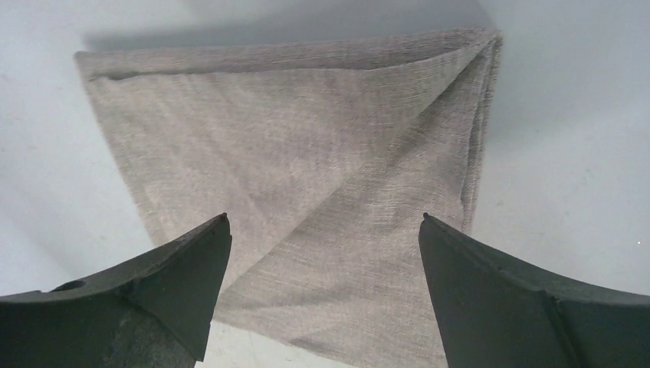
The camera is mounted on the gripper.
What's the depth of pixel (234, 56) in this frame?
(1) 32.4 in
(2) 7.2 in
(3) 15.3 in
2
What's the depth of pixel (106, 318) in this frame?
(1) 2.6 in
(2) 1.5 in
1
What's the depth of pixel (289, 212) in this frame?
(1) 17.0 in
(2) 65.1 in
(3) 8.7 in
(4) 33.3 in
3
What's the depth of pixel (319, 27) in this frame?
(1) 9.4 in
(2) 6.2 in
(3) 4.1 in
2
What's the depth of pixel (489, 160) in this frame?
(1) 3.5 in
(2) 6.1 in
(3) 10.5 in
2
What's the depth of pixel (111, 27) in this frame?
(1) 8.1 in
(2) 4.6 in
1
